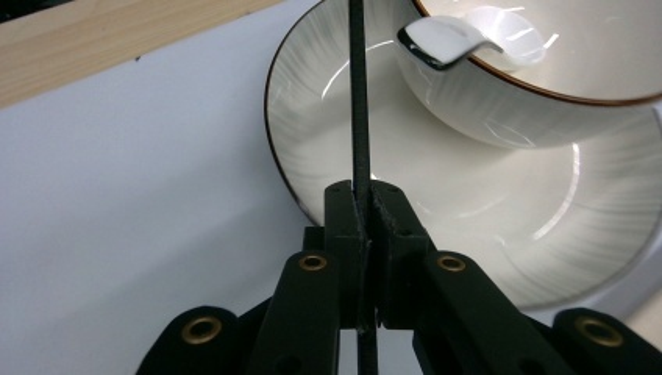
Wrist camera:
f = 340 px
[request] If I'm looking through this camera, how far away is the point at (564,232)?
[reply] 15.1 centimetres.
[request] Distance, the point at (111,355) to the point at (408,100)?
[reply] 17.8 centimetres.
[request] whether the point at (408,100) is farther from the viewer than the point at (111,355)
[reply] Yep.
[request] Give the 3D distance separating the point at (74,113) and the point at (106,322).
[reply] 11.1 centimetres.
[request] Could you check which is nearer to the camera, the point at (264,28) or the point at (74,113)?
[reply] The point at (74,113).
